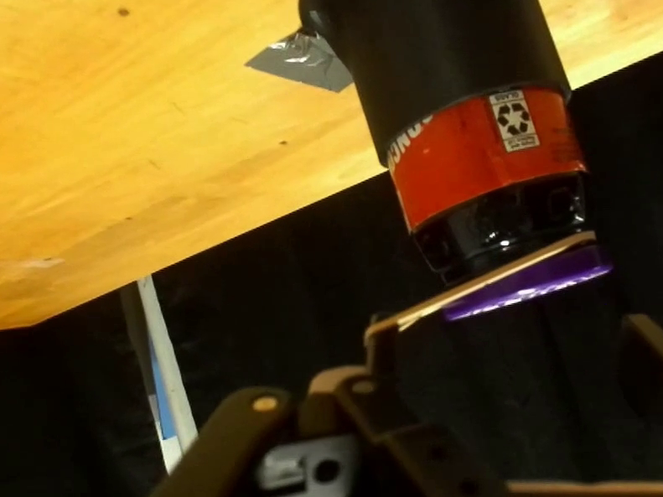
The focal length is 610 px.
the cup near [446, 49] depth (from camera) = 8.4 in.
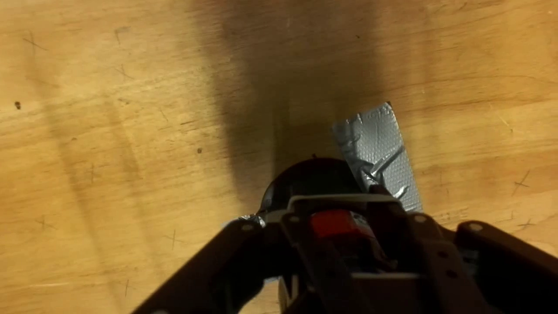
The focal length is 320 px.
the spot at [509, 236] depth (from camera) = 4.5 in.
